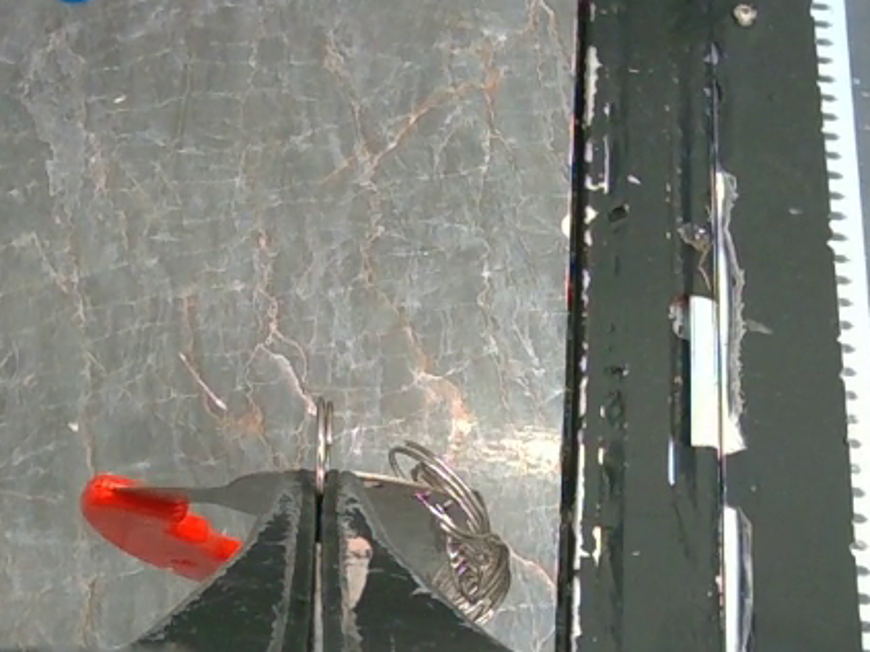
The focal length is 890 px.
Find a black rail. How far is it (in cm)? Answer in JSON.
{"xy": [661, 295], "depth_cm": 40.0}
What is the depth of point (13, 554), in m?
0.372
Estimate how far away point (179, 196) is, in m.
0.423
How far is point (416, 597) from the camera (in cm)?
9.3
